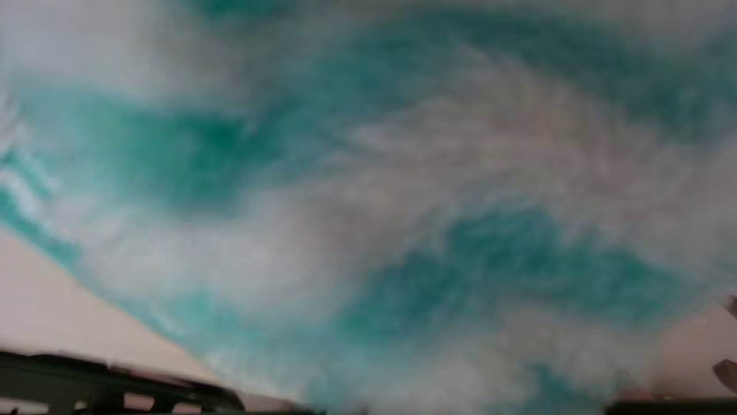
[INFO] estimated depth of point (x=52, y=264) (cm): 15
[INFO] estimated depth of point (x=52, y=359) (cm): 19
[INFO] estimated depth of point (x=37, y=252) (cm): 15
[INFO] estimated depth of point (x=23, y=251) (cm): 15
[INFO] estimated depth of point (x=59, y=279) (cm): 16
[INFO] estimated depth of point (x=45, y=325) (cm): 18
